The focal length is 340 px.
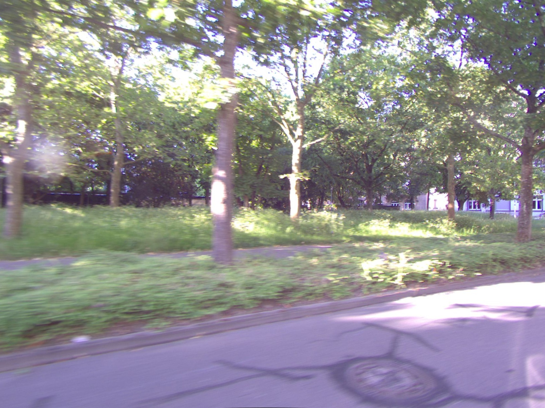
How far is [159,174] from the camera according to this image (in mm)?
24772

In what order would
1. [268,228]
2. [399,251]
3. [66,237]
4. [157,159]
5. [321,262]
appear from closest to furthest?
1. [321,262]
2. [399,251]
3. [66,237]
4. [268,228]
5. [157,159]

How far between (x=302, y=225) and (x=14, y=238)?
9.06m

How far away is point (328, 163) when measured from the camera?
87.3ft

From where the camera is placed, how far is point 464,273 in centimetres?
765

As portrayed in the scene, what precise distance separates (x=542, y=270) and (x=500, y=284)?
2.90 m

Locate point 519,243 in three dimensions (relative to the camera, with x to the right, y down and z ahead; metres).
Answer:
(7.23, 1.12, 9.89)

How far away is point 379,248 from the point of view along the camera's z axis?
25.6 feet

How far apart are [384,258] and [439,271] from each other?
4.57ft

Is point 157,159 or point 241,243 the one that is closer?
point 241,243

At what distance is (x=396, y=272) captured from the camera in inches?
254

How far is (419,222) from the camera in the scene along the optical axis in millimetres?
19206

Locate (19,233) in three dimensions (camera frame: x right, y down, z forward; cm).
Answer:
(-717, 81, 941)

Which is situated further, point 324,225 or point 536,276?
point 324,225

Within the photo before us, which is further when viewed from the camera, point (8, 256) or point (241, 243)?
point (241, 243)

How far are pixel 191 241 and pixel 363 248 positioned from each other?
5.03 metres

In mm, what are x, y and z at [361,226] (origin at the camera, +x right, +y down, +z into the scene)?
(4045, 997, 15267)

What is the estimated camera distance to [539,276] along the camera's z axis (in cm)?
820

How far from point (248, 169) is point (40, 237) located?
12327 mm

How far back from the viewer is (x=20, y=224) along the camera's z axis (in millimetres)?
9962

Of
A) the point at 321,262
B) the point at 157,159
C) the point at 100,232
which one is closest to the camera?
the point at 321,262

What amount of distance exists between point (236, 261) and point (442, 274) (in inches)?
176

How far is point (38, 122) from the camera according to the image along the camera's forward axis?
16738 mm
